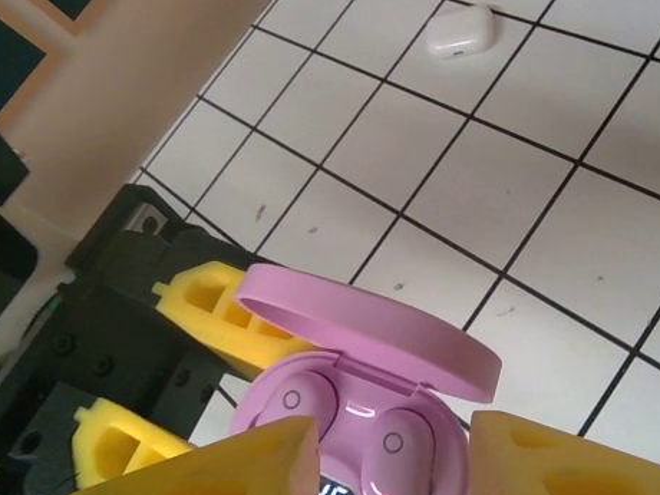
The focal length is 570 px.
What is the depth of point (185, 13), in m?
0.649
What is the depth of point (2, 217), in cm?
12.5
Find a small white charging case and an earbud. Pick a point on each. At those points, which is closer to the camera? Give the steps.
Small white charging case: pixel (465, 30), depth ≈ 48.2 cm
Earbud: pixel (396, 479), depth ≈ 11.1 cm
Depths: 11.1 < 48.2
Closer to the camera: earbud
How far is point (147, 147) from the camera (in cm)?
62.8
